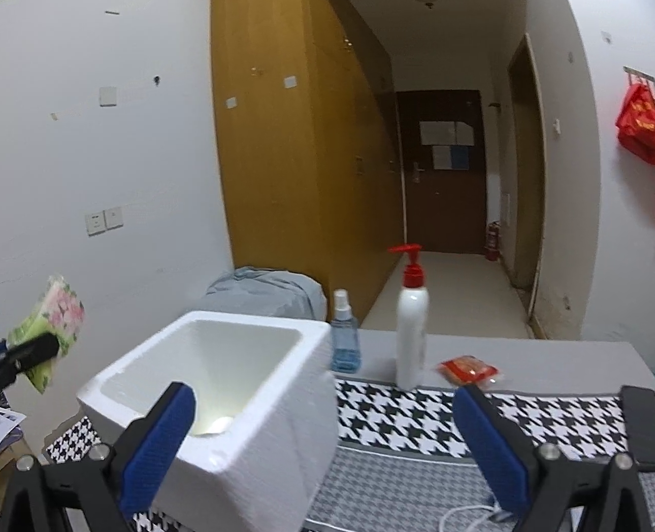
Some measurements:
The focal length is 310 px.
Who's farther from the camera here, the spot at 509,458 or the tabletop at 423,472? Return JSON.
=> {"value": "tabletop at 423,472"}
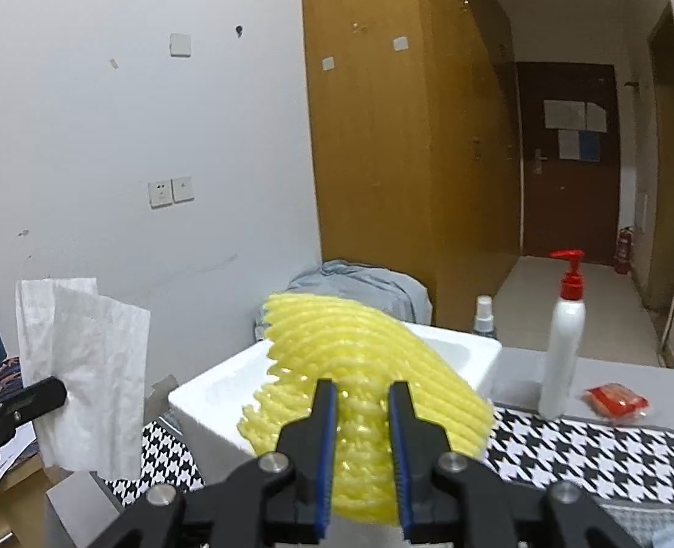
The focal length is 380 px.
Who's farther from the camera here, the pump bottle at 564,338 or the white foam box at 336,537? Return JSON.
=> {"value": "pump bottle"}
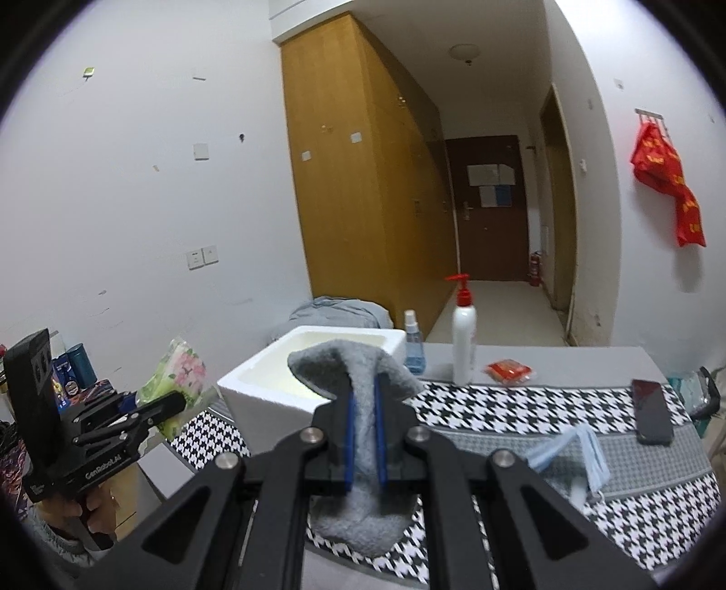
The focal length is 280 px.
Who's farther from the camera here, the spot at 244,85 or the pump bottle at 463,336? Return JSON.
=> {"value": "spot at 244,85"}
